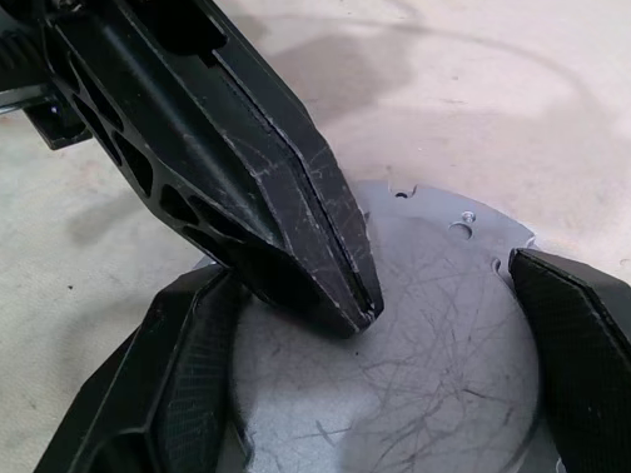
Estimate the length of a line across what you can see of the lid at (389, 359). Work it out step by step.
Real span ≈ 5.4 cm
Edges: (233, 359), (537, 359)
Span in pixels = 537 − 233 = 304 px
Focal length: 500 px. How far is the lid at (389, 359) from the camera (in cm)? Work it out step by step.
Depth = focal length × real span / span in pixels = 500 × 5.4 / 304 = 8.9 cm
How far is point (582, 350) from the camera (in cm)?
7.3
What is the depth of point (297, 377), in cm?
8.6
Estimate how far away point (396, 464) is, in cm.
7.7
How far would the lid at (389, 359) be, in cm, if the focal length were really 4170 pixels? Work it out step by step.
Depth = focal length × real span / span in pixels = 4170 × 5.4 / 304 = 74.1 cm
